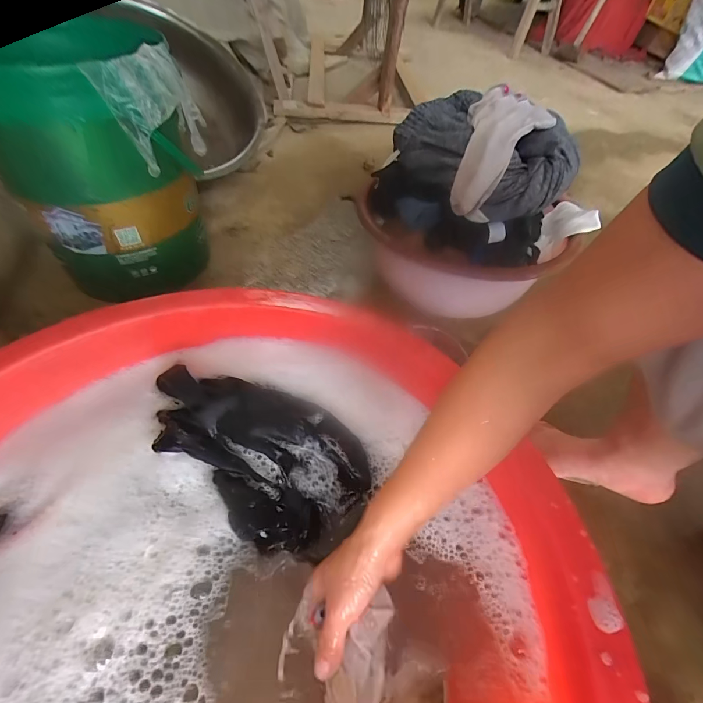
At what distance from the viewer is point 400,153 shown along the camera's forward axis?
58.4 cm

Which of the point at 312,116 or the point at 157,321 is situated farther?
the point at 312,116

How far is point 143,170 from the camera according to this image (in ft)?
1.663

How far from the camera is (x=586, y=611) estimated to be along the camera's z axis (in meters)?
0.292

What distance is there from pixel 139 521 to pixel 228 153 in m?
1.004

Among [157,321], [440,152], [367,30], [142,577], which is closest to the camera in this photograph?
[142,577]

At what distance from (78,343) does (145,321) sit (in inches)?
3.01

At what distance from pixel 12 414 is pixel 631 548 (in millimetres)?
779

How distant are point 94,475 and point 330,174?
1059 mm

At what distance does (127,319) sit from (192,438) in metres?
0.170

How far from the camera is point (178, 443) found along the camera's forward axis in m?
0.403

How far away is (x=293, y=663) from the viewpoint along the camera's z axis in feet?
1.023

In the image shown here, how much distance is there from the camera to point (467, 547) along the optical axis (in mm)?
364

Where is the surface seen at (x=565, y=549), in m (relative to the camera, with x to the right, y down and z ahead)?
(0.191, 0.176, 0.322)

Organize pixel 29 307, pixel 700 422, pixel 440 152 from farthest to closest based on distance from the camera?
pixel 29 307 → pixel 440 152 → pixel 700 422

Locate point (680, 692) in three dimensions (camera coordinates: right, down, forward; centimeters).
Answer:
(35.1, 36.4, 38.7)

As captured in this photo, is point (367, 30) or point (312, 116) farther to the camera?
point (367, 30)

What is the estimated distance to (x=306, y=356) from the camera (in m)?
0.492

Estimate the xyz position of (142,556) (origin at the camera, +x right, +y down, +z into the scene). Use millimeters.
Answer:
(-203, 198, 351)

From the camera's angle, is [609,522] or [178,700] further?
[609,522]

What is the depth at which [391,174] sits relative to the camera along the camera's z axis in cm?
58.7

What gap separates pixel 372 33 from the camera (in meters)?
1.954

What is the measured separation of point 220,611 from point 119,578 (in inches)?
3.97
